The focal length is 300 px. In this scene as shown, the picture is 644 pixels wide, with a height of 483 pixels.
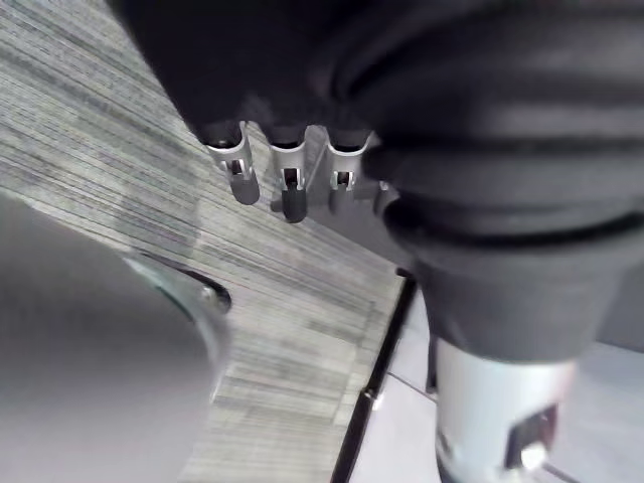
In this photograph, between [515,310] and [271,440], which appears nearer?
[515,310]

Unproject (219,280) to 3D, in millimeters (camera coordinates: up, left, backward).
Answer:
(-51, 197, -539)

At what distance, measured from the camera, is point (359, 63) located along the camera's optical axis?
2.37 inches

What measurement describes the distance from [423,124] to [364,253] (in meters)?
0.638

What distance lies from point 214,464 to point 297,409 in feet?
0.590

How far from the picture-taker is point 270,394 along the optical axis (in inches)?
24.43

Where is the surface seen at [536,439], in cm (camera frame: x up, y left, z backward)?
(-7.7, -8.4, -12.6)

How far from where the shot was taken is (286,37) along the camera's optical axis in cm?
6.9

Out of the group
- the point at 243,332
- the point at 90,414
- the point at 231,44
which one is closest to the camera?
the point at 231,44

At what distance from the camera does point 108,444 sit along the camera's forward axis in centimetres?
11.1

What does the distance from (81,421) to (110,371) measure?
0.017 meters

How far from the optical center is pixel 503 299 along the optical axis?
0.074m

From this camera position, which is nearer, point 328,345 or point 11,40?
point 11,40

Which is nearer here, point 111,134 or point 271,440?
point 111,134

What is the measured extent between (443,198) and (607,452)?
0.543 metres

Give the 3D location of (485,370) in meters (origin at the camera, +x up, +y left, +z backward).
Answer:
(-0.041, -0.053, -0.106)

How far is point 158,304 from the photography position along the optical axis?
151 mm

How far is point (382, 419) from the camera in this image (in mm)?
692

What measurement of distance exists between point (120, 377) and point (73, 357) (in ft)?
0.062

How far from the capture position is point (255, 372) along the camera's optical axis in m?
0.599

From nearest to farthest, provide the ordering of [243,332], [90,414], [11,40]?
[90,414]
[11,40]
[243,332]

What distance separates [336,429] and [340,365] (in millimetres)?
161

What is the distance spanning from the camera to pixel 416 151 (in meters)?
0.064
